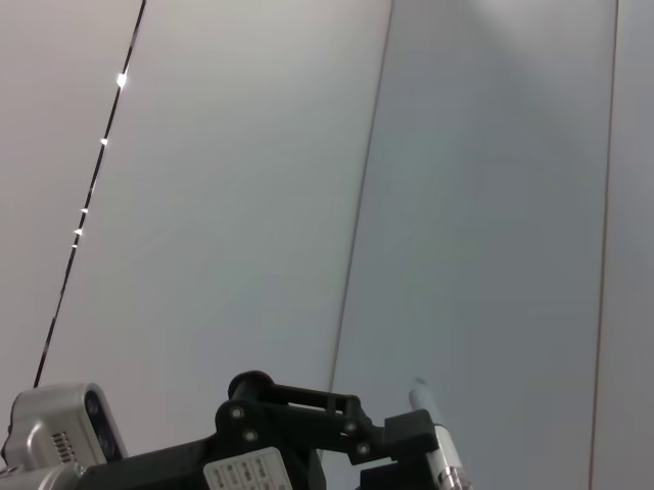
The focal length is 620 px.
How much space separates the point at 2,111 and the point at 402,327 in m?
0.53

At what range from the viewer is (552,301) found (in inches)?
23.52

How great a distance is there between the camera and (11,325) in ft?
2.28

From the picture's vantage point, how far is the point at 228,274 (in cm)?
81.7

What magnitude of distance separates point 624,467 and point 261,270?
0.50 metres

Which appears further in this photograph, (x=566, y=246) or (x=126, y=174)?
(x=126, y=174)

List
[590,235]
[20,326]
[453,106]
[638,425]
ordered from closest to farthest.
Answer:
[638,425], [590,235], [20,326], [453,106]

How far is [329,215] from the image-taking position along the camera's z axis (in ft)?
2.98

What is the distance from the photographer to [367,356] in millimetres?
817

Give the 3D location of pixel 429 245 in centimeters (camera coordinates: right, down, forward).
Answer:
(12.1, -0.1, 77.7)

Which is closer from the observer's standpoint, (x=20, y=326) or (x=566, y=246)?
(x=566, y=246)

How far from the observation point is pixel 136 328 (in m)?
0.76

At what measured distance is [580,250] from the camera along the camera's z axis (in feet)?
1.93

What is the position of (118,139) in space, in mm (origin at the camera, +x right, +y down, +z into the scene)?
(-269, -134, 777)

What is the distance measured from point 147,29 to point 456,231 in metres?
0.48

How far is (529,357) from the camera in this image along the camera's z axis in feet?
1.97

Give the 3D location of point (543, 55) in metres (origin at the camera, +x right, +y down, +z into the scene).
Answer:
(0.238, -0.217, 0.710)

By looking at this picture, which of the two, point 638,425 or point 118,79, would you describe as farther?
point 118,79

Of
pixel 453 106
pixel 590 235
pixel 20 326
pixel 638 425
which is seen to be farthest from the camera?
pixel 453 106

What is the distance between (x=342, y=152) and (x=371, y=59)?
0.17m

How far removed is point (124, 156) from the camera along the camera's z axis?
77.6 cm

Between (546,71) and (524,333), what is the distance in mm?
299

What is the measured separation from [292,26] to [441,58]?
0.23 m
